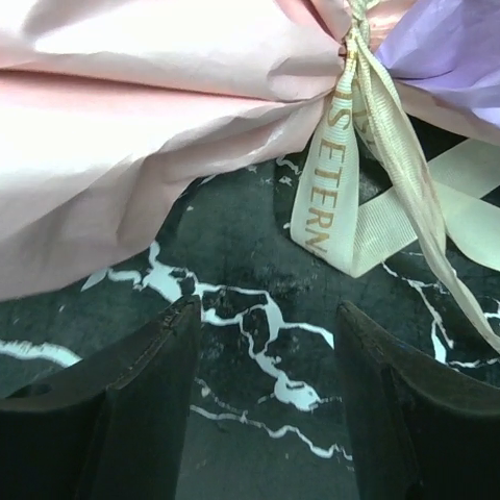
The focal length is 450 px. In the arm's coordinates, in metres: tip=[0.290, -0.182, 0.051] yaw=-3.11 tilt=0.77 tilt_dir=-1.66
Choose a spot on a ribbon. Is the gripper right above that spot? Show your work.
Ribbon: at (428, 208)
Where the gripper would land: (256, 289)
Gap right in the image: about 0.054 m
Gap up in the image: about 0.033 m
Image right, in the arm's axes = (cos(yaw), sin(yaw)) = (cos(-3.11), sin(-3.11)) = (-1.000, -0.032)
Image up, in the arm's axes = (-sin(yaw), cos(yaw)) = (0.032, -1.000)
Move = gap right * image right + gap up * image up = 0.054 * (-1.000, -0.032) + 0.033 * (0.032, -1.000) = (-0.053, -0.035) m
Goal = tip + move = (0.290, -0.182) + (-0.053, -0.035) = (0.237, -0.217) m
Length of the move = sqrt((-0.053)^2 + (-0.035)^2) = 0.064 m
Lined up (within 0.02 m)? 0.064 >= 0.02, so no
